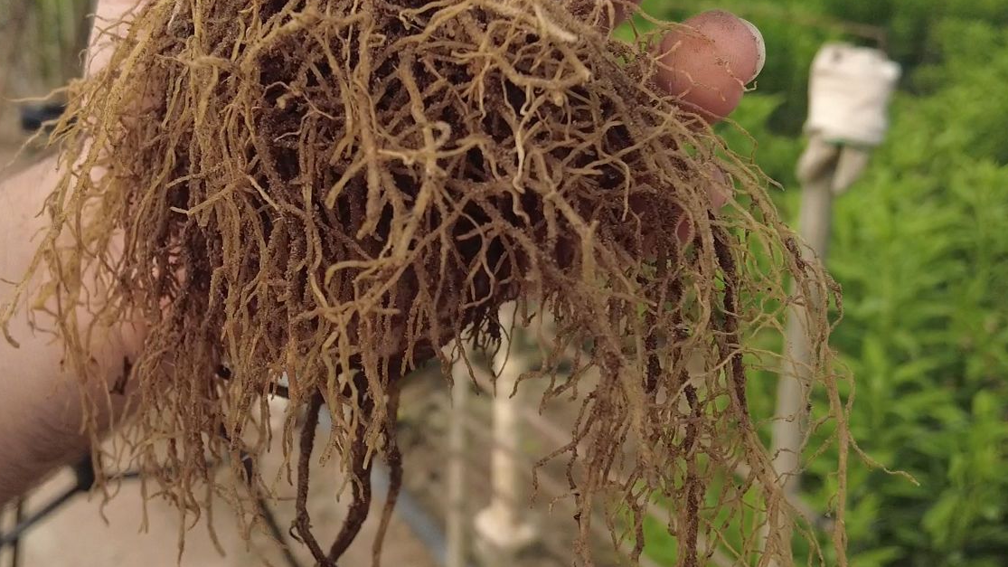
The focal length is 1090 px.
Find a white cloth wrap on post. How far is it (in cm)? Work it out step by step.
Pixel: (850, 94)
Endpoints: (840, 143), (860, 47)
Span in pixels = √((860 - 840)² + (143 - 47)²) = 98 px
Physical span ≈ 9.0 cm
Distance from the camera = focal length × physical span / span in pixels = 1090 × 9.0 / 98 = 100.1 cm
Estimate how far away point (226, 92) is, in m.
0.700
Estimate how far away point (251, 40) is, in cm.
69.3
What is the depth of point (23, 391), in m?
0.875
